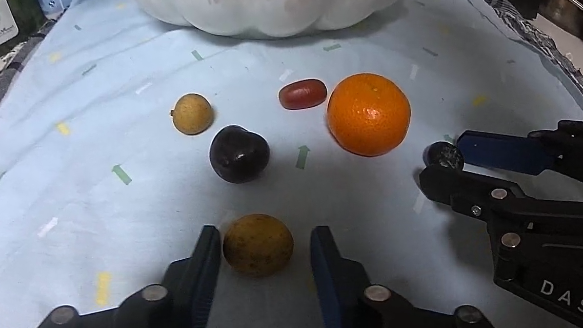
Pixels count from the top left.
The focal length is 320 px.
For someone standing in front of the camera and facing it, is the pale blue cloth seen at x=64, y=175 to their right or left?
Right
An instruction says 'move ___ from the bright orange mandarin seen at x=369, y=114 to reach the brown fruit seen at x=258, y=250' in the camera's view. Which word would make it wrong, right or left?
Right
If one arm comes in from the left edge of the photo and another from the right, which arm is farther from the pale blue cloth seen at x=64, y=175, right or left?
Right
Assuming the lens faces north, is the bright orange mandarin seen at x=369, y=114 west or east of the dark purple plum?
East
